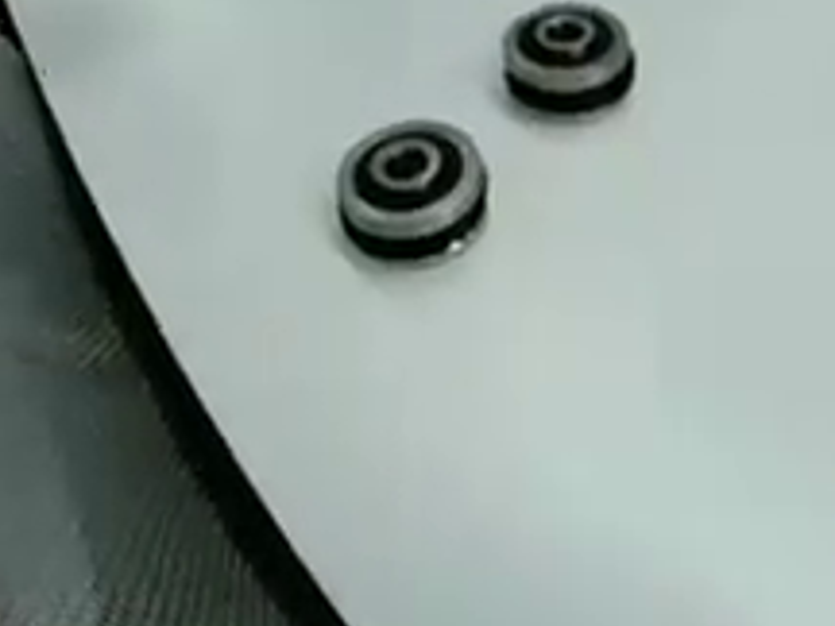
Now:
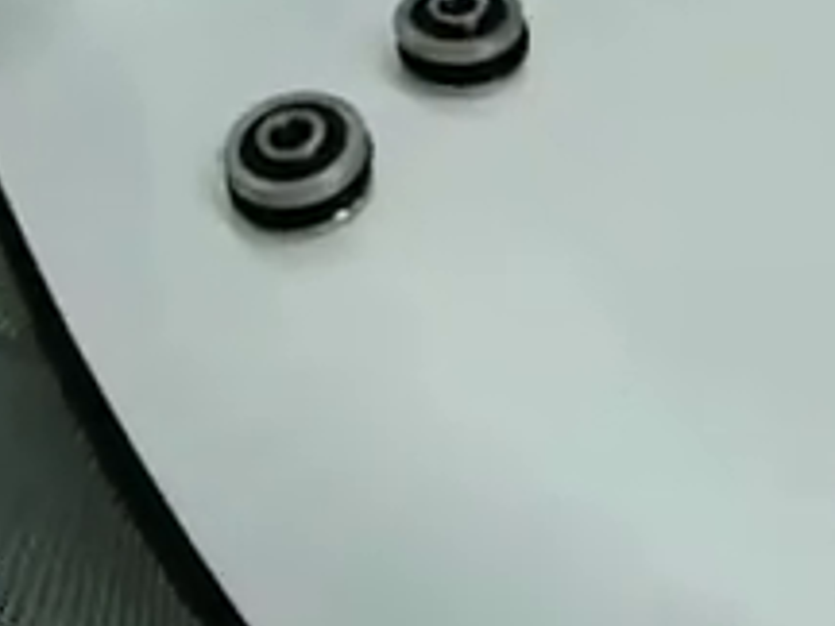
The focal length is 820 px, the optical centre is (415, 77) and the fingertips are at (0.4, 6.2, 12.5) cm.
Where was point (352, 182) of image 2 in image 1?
[467, 212]
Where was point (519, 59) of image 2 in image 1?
[626, 86]
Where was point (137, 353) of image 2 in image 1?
[254, 388]
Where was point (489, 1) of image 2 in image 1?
[595, 29]
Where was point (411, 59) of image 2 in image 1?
[520, 87]
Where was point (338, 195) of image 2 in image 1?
[453, 225]
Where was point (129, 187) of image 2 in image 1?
[242, 219]
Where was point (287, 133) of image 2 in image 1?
[402, 163]
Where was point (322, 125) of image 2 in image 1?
[437, 155]
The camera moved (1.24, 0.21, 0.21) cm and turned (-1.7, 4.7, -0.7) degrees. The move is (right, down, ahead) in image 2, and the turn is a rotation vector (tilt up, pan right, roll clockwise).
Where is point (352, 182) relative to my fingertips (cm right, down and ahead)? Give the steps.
Same point in image 1: (467, 212)
Lens distortion: small
Without the rotation = (467, 212) rotated by (1.7, -4.7, 0.7) degrees = (398, 187)
Shift in x = 398 - 352 = 46 px
Pixels from centre = 398 - 415 = -17 px
Depth = (focal length × move right - pixels from centre × move ahead) / shift = (820 × 1.24 - (-17) × 0.21) / 46 = (1016.8 - (-3.57)) / 46 = 1020.37 / 46 = 22.2 cm
Right of the camera = (x - centre x) × depth / focal length = (352 - 415) × 22.2 / 820 = -1.7 cm
Down from the camera = (y - centre y) × depth / focal length = (182 - 77) × 22.2 / 820 = 2.8 cm
From the fingertips = (right, down, depth) - fingertips = (-1.7, 2.8, 22.2) - (0.4, 6.2, 12.5) = (-2.1, -3.4, 9.7) cm
Between the fingers? no
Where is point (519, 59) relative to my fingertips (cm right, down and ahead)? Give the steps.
Same point in image 1: (626, 86)
Lens distortion: small
Without the rotation = (626, 86) rotated by (1.7, -4.7, 0.7) degrees = (556, 64)
Shift in x = 556 - 519 = 37 px
Pixels from centre = 556 - 415 = 141 px
Depth = (focal length × move right - pixels from centre × move ahead) / shift = (820 × 1.24 - 141 × 0.21) / 37 = (1016.8 - 29.61) / 37 = 987.19 / 37 = 26.7 cm
Right of the camera = (x - centre x) × depth / focal length = (519 - 415) × 26.7 / 820 = 3.4 cm
Down from the camera = (y - centre y) × depth / focal length = (59 - 77) × 26.7 / 820 = -0.6 cm
From the fingertips = (right, down, depth) - fingertips = (3.4, -0.6, 26.7) - (0.4, 6.2, 12.5) = (3.0, -6.8, 14.2) cm
Between the fingers? no
